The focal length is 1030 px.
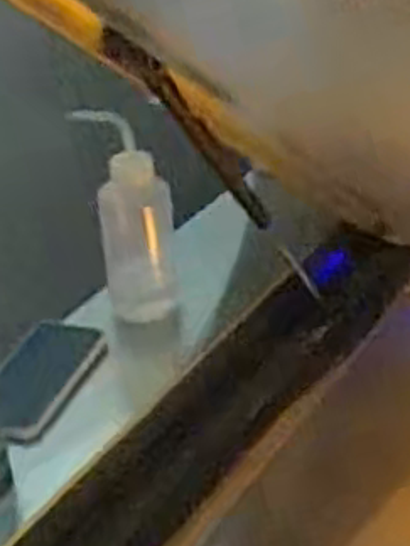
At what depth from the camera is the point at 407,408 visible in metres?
1.21

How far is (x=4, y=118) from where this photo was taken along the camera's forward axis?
1.08m

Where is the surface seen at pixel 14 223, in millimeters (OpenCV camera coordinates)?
(-222, -58, 1202)

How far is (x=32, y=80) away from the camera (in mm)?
1023

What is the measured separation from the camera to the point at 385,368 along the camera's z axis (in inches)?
47.87

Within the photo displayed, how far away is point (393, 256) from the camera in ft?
3.99

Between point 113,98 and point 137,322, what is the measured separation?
0.24 meters

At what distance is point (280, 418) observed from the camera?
974mm

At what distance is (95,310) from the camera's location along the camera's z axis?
3.666 feet

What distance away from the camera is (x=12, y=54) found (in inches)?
39.06

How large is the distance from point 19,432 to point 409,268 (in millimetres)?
532

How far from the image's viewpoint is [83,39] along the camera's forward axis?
2.224 feet

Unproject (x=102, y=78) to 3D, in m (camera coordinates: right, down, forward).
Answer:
(-0.098, -0.185, 0.987)

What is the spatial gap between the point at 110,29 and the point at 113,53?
35 mm

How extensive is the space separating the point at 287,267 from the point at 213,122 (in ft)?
0.96

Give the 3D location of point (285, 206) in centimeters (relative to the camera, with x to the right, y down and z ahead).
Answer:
(9.1, -7.4, 116.1)
